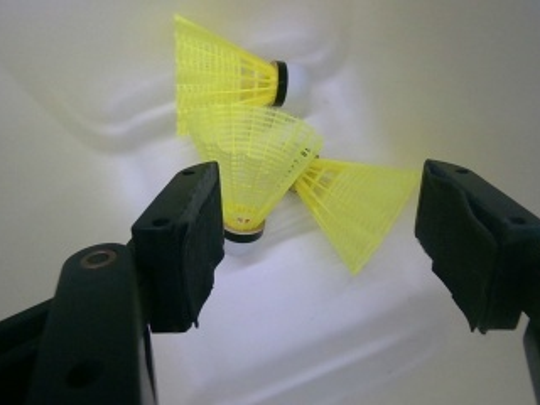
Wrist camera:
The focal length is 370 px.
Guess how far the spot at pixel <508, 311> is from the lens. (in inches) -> Approximately 3.0 inches
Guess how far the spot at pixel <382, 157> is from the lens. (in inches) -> Approximately 9.0 inches
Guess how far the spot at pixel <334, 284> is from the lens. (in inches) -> Approximately 8.6 inches
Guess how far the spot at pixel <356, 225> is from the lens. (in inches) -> Approximately 7.4 inches
